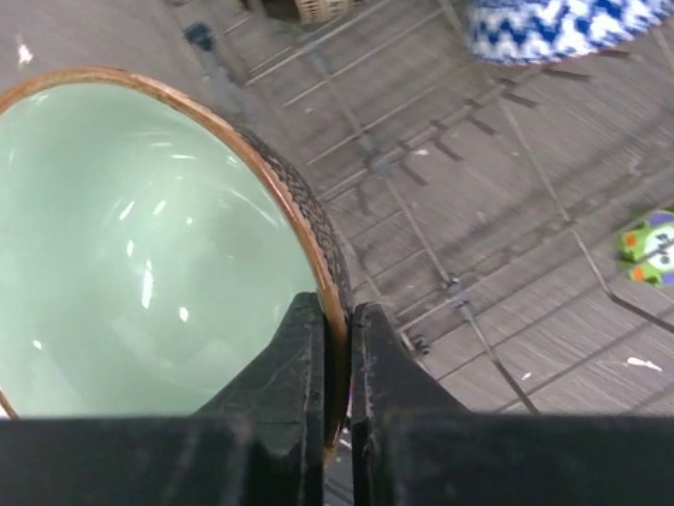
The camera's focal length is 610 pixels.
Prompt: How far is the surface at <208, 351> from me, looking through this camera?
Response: approx. 18.4cm

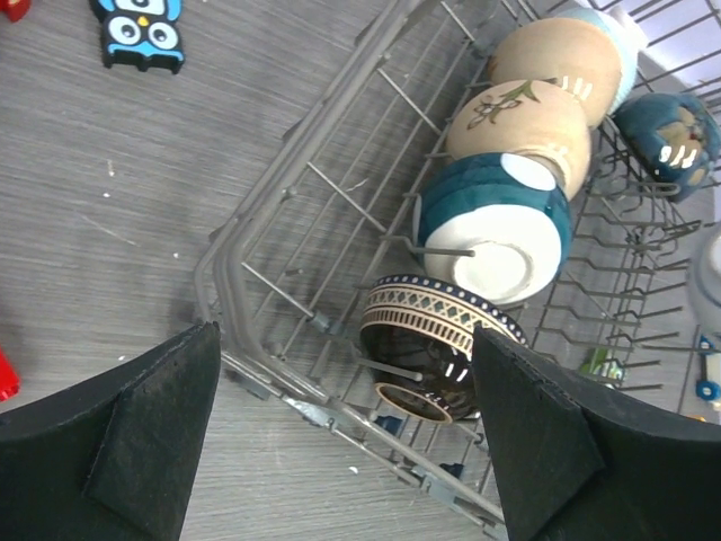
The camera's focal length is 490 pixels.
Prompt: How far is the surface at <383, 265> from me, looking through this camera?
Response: approx. 41.3cm

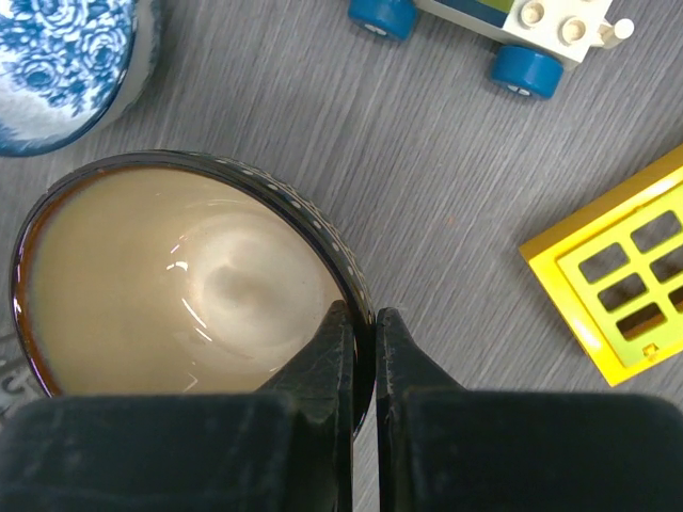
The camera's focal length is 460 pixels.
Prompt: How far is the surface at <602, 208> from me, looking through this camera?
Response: approx. 17.6cm

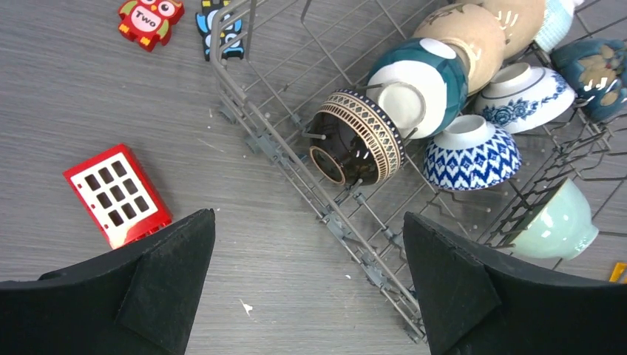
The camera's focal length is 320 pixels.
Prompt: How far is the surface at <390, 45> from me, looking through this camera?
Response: approx. 46.5cm

